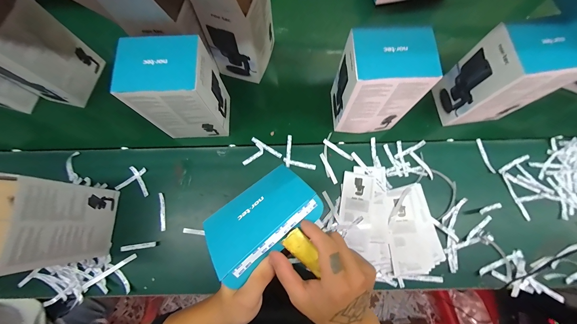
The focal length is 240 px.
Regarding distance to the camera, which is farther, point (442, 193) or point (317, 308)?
point (442, 193)

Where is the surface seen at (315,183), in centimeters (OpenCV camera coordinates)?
(6.8, 5.5, 61.3)

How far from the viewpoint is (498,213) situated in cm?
58.8

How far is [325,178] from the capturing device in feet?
2.014

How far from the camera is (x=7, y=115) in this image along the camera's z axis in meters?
0.688

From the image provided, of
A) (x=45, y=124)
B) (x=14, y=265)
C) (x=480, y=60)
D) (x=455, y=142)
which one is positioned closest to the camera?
(x=14, y=265)

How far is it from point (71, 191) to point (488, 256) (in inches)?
35.53

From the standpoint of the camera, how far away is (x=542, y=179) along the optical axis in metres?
0.605

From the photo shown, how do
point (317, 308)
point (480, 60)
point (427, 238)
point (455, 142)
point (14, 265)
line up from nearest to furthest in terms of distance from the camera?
point (317, 308) < point (14, 265) < point (480, 60) < point (427, 238) < point (455, 142)

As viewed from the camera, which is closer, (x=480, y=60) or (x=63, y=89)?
(x=480, y=60)

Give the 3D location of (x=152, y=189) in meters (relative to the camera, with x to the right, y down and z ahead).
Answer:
(-0.336, 0.069, 0.607)

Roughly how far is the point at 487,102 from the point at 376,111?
0.232 metres

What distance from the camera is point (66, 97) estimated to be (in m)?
0.626

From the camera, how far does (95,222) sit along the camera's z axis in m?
0.515

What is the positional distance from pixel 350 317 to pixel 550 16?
2.121ft

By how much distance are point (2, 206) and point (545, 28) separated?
1.002m

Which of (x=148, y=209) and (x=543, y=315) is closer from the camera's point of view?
(x=148, y=209)

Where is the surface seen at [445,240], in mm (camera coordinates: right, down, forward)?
(370, 184, 577)

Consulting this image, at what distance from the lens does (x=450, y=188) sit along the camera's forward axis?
0.601 metres

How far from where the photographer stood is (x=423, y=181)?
2.009 feet

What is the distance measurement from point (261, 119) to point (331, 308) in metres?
0.651

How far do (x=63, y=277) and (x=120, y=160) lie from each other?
0.284m

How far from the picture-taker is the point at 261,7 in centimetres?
52.0
